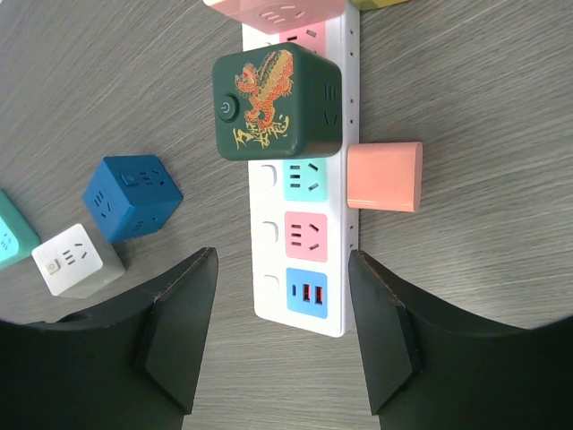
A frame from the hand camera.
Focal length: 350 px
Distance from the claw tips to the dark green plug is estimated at 8 cm.
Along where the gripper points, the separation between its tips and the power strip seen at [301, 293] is 4 cm.
